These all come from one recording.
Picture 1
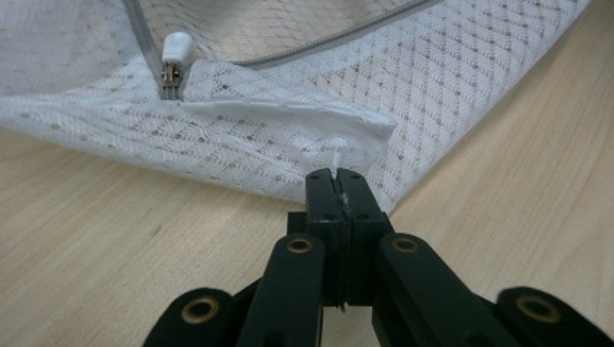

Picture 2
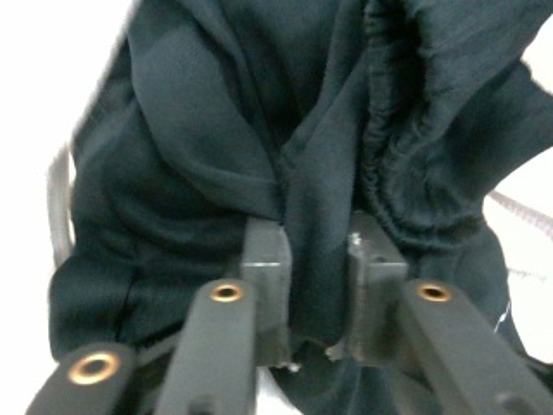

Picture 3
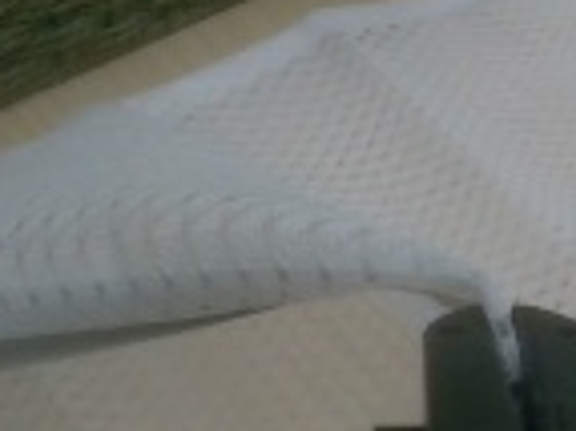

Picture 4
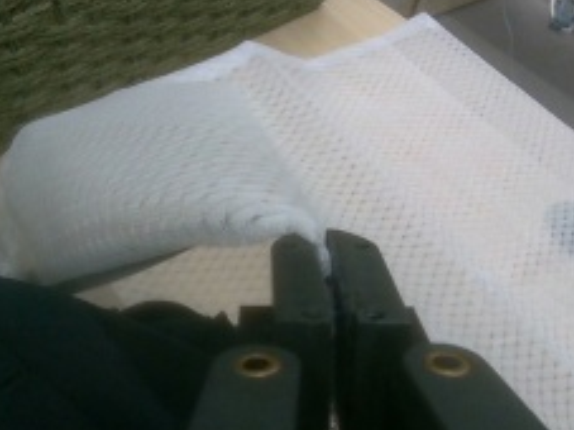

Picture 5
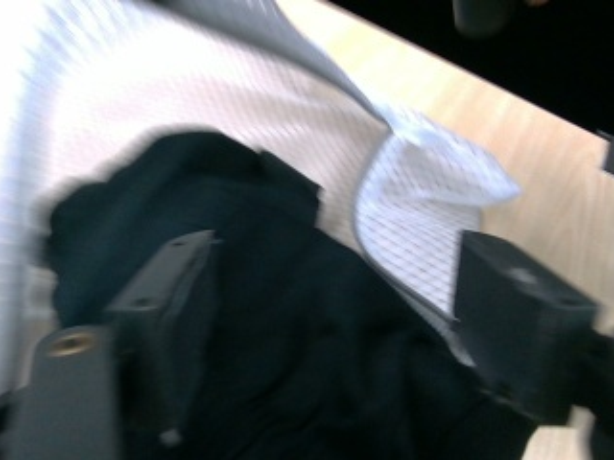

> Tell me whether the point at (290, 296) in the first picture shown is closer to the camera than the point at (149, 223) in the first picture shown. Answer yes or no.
Yes
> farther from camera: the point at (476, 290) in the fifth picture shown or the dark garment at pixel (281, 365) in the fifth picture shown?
The dark garment at pixel (281, 365) in the fifth picture shown is farther.
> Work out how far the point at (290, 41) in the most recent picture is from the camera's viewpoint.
337 millimetres from the camera.
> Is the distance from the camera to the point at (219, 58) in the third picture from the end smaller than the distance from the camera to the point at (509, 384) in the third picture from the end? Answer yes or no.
No
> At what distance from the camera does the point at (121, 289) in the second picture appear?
It's 111 millimetres away.
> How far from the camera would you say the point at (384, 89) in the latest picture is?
Its depth is about 348 millimetres.
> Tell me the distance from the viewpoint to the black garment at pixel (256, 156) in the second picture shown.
Somewhere near 99 millimetres.
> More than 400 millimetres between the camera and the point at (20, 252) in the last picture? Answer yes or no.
No
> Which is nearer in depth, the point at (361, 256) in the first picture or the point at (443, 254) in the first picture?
Closer: the point at (361, 256) in the first picture
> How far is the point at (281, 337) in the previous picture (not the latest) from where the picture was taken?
It's about 78 millimetres away.
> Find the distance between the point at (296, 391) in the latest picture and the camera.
Roughly 199 millimetres from the viewpoint.
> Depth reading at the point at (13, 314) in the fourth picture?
It's roughly 114 millimetres from the lens.
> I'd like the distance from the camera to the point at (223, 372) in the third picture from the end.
It's about 242 millimetres away.
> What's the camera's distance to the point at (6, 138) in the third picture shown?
About 296 millimetres from the camera.
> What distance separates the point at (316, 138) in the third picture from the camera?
301 millimetres.
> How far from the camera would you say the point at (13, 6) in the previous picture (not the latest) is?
Roughly 246 millimetres.
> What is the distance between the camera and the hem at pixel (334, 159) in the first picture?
The depth is 107 millimetres.
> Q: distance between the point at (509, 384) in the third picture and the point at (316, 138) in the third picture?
Close to 216 millimetres.
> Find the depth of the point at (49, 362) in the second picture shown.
Approximately 114 millimetres.
